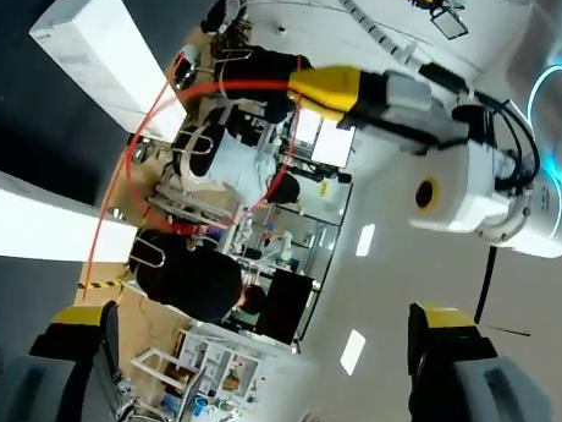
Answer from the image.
[request] please estimate depth for point (347, 393)
[metres] Roughly is fine.
[reply] about 2.7 meters
[request] How far off is point (326, 291) from whoever took this picture? [metres] Roughly is fine.
[reply] about 5.7 meters
[request] Tell me if the boxes at (109, 53) is nearer to the camera than 0.086 meters.
[reply] nope
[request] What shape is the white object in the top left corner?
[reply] It is a long rectangular block.
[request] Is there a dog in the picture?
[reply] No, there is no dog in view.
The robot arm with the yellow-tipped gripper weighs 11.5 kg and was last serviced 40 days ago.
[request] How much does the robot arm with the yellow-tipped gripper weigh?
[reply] 11.5 kg
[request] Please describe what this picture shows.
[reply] A tilted view of a bright indoor workspace shows robot arm parts with yellow-tipped grippers, white blocks on a dark surface, red cord-like lines, and several people in the background.
